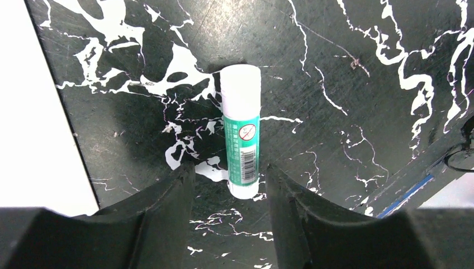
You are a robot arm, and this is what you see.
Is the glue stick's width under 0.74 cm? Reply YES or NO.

NO

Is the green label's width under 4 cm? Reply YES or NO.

YES

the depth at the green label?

12.6 cm

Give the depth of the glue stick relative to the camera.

11.2 cm

